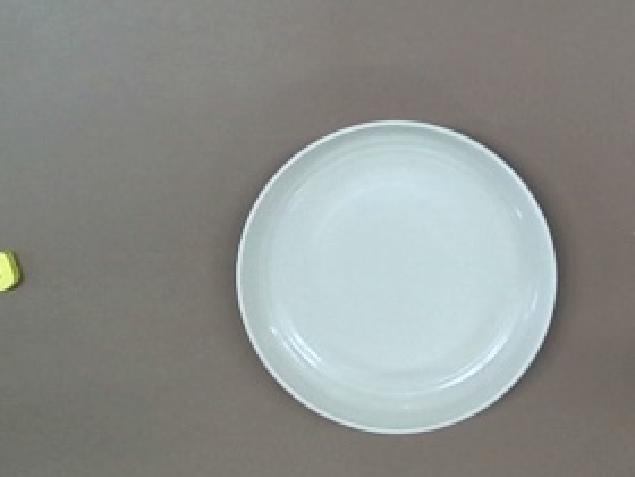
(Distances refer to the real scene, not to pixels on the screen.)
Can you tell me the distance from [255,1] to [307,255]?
0.535 feet

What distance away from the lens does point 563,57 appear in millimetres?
529

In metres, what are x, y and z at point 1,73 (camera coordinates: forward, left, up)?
(0.591, 0.199, 0.106)

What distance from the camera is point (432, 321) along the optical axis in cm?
56.7

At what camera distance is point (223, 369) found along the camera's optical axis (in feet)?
1.979

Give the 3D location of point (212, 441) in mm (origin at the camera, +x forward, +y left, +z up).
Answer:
(614, 68, -136)

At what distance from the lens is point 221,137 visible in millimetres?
575

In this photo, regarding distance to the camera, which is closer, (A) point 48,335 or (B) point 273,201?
(B) point 273,201

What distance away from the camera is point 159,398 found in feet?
2.016

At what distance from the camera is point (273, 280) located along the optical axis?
575 millimetres

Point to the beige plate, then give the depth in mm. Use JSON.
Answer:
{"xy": [398, 280], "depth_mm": 566}

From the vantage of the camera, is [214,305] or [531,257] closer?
[531,257]

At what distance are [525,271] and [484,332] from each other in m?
0.049

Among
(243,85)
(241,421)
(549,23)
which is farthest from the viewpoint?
(241,421)

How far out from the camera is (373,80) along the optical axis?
0.551 metres

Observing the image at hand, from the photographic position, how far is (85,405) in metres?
0.624

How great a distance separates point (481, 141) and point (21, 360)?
33.9cm

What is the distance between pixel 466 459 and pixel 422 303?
0.113m
